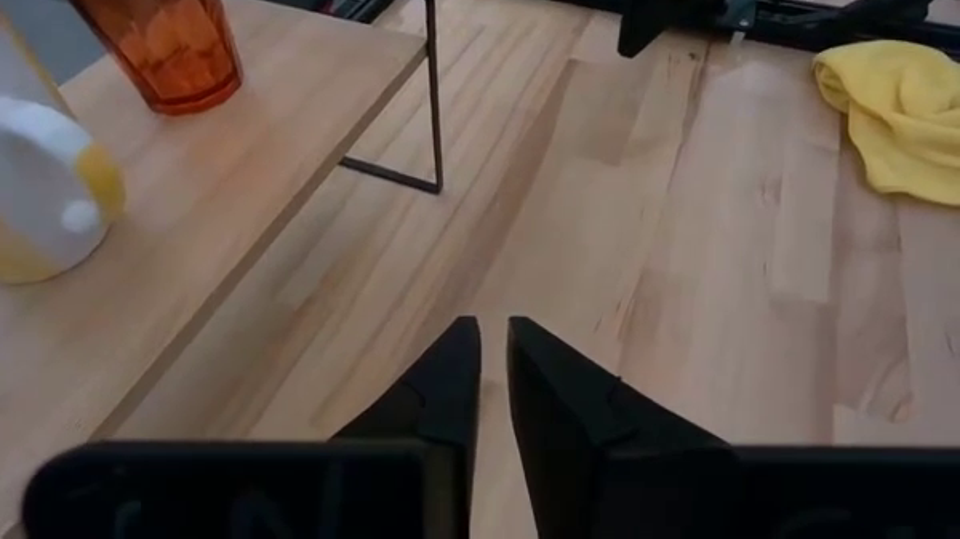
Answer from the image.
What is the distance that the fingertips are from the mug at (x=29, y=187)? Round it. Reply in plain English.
Distance from the fingertips to the mug at (x=29, y=187): 19cm.
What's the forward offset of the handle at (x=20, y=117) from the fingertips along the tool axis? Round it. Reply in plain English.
The gripper's remaining advance to be level with the handle at (x=20, y=117) is 8cm.
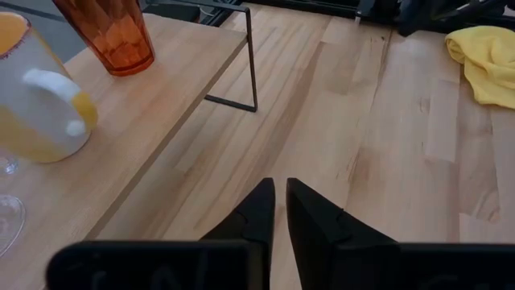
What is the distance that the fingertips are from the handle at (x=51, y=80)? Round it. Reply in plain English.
Distance from the fingertips to the handle at (x=51, y=80): 18cm.
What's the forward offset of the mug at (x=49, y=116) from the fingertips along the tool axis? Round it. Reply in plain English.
The gripper's remaining advance to be level with the mug at (x=49, y=116) is 9cm.
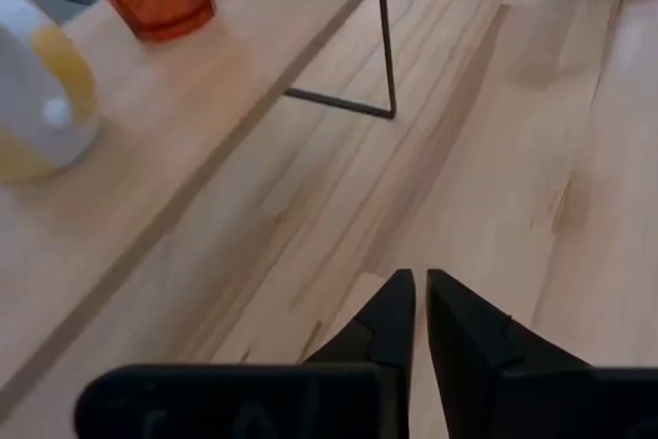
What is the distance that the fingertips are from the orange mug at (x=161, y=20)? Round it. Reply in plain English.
Distance from the fingertips to the orange mug at (x=161, y=20): 26cm.
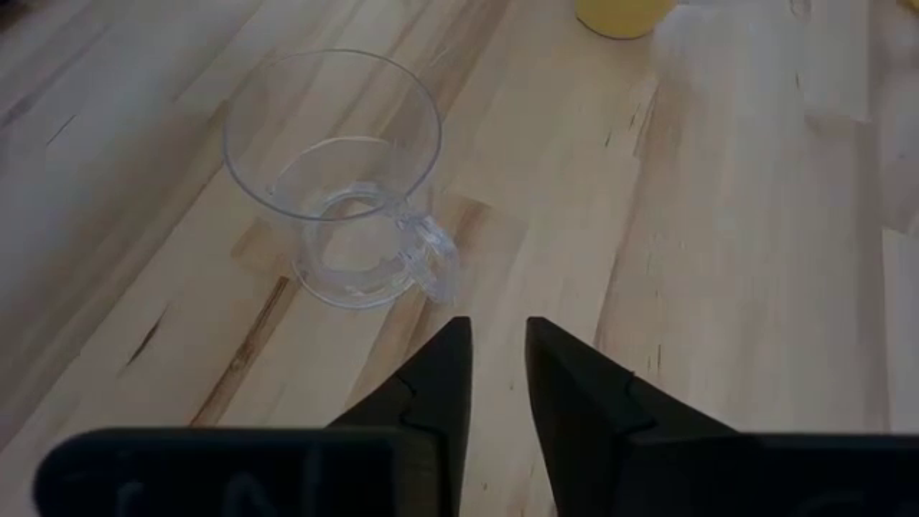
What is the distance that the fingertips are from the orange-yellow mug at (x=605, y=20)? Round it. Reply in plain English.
Distance from the fingertips to the orange-yellow mug at (x=605, y=20): 27cm.
